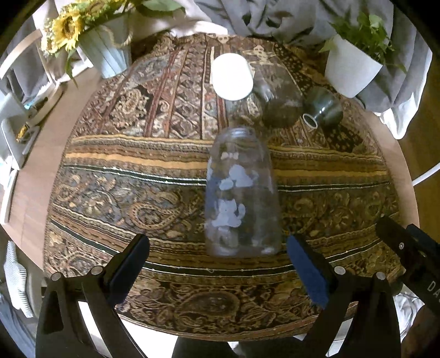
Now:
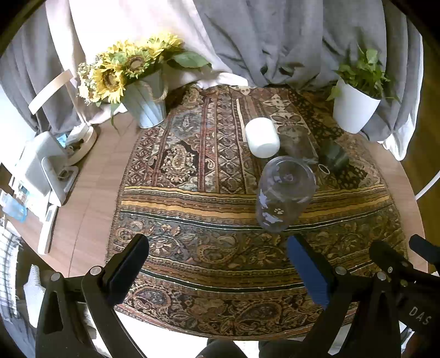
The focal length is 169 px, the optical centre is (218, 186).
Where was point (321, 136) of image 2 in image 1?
[308, 90]
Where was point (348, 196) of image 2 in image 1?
[339, 159]
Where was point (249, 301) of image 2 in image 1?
[193, 287]
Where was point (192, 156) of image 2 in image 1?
[146, 99]
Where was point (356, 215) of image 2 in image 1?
[349, 184]
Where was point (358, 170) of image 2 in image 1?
[352, 134]
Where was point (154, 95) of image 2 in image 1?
[115, 41]
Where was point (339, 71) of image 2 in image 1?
[335, 25]
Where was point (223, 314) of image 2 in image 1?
[160, 300]
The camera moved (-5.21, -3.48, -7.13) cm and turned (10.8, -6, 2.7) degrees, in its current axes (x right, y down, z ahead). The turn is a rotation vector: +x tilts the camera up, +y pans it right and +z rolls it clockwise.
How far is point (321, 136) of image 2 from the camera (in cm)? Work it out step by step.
Match in image 1: (308, 90)
Lens distortion: too large to triangulate
Estimated depth ≈ 37.8 cm
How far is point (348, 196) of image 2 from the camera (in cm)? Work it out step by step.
Match in image 1: (339, 159)
Lens distortion: too large to triangulate
Estimated depth ≈ 27.9 cm
